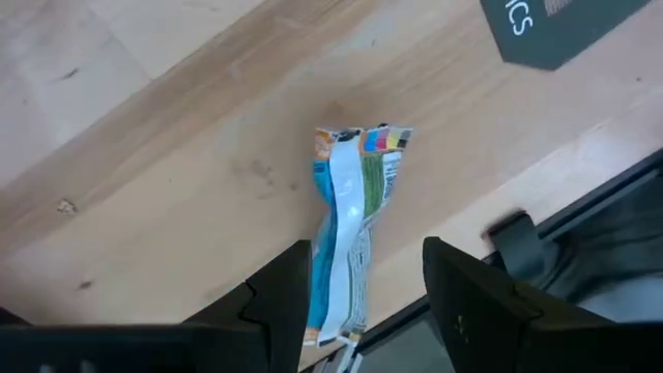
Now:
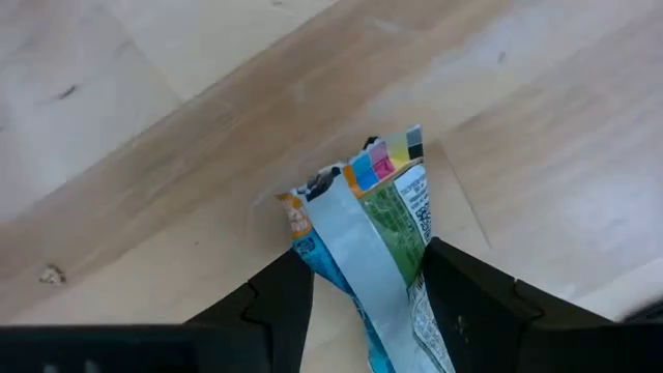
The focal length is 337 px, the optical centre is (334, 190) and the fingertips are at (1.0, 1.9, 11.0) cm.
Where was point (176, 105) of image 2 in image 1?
[148, 81]
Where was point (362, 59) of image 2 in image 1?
[277, 45]
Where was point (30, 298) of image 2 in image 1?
[50, 224]
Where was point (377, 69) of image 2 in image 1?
[290, 52]
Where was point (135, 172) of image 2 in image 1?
[123, 129]
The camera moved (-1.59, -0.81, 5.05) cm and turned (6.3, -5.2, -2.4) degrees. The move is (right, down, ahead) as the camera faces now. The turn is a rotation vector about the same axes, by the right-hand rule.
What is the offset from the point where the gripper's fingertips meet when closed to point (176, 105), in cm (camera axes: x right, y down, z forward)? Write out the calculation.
Same point in image 1: (148, 81)
Lens distortion: small
With the camera's turn undone = (148, 81) rotated by (-6.3, 5.2, 2.4) degrees = (194, 118)
Shift in x = 194 − 176 = 18 px
Pixels from centre = 194 − 334 = -140 px
Depth = (focal length × move right − pixels from centre × move ahead) ÷ shift = (337 × (-1.59) − (-140) × 5.05) ÷ 18 = (-535.83 − (-707)) ÷ 18 = 171.17 ÷ 18 = 9.5 cm
Right of the camera = (x − centre x) × depth ÷ focal length = (176 − 334) × 9.5 ÷ 337 = -4.5 cm
Down from the camera = (y − centre y) × depth ÷ focal length = (105 − 190) × 9.5 ÷ 337 = -2.4 cm
From the fingertips = (right, down, depth) − fingertips = (-4.5, -2.4, 9.5) − (1.0, 1.9, 11.0) = (-5.5, -4.3, -1.5) cm
Between the fingers? no
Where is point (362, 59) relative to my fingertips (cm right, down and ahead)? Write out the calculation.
Same point in image 1: (277, 45)
Lens distortion: small
With the camera's turn undone = (277, 45) rotated by (-6.3, 5.2, 2.4) degrees = (315, 87)
Shift in x = 315 − 362 = -47 px
Pixels from centre = 315 − 334 = -19 px
Depth = (focal length × move right − pixels from centre × move ahead) ÷ shift = (337 × (-1.59) − (-19) × 5.05) ÷ (-47) = (-535.83 − (-95.95)) ÷ (-47) = -439.88 ÷ (-47) = 9.4 cm
Right of the camera = (x − centre x) × depth ÷ focal length = (362 − 334) × 9.4 ÷ 337 = 0.8 cm
Down from the camera = (y − centre y) × depth ÷ focal length = (59 − 190) × 9.4 ÷ 337 = -3.7 cm
From the fingertips = (right, down, depth) − fingertips = (0.8, -3.7, 9.4) − (1.0, 1.9, 11.0) = (-0.2, -5.6, -1.6) cm
Between the fingers? no
